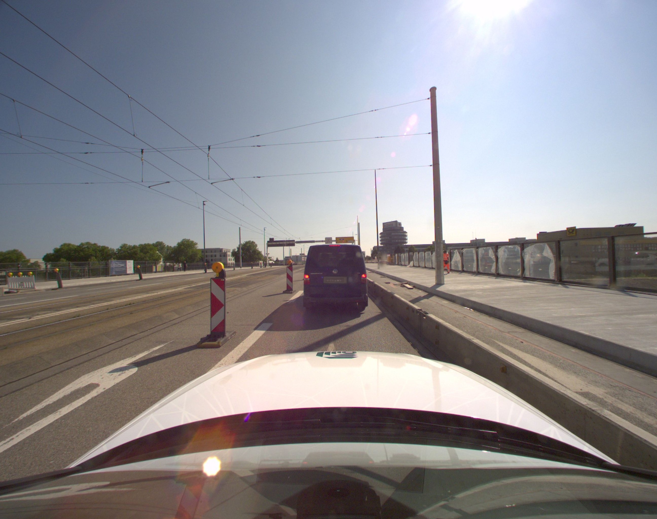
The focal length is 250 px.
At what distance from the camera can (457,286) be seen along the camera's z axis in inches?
430

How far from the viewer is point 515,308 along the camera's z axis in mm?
6300

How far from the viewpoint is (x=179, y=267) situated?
4195cm

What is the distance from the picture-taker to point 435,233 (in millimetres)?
12225

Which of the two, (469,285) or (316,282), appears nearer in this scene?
(316,282)

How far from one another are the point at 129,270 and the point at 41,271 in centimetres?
985

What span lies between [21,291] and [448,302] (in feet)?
91.4

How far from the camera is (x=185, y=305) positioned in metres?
7.45

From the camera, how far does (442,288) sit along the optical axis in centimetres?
1076

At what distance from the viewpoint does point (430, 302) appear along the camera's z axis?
8.53 m

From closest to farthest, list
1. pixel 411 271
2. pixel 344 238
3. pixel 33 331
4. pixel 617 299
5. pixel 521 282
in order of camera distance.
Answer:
pixel 33 331
pixel 617 299
pixel 521 282
pixel 411 271
pixel 344 238

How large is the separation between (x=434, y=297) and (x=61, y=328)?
10.9 meters

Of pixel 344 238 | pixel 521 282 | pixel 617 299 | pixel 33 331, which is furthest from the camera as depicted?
pixel 344 238

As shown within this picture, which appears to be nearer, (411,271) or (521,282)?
(521,282)

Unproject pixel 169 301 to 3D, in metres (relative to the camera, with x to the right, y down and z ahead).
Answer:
(-5.58, 1.45, 8.38)

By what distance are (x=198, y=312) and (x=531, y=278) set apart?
1459 cm

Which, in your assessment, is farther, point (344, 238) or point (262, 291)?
point (344, 238)

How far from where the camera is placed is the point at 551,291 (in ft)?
27.5

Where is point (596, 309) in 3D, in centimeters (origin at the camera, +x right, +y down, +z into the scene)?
(618, 120, 577)

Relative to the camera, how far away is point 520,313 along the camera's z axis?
589 centimetres

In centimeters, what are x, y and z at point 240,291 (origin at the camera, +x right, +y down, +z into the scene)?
(-422, 152, 1122)

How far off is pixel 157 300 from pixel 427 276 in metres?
14.6

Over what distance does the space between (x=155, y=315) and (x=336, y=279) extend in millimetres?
4725
